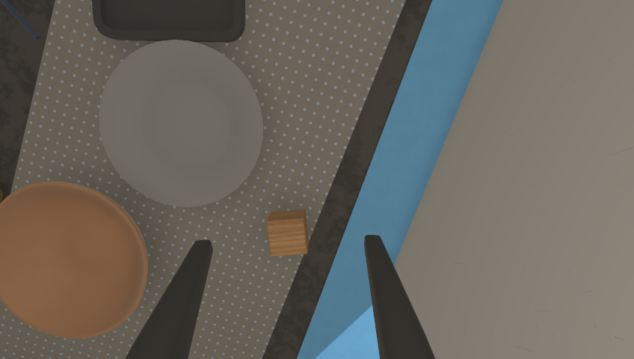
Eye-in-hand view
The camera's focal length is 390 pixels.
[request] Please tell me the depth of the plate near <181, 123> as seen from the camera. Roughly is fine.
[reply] 39 centimetres
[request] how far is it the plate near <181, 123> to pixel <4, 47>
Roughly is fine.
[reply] 19 centimetres
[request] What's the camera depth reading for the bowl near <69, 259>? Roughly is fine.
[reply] 42 centimetres
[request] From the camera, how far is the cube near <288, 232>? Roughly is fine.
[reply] 38 centimetres
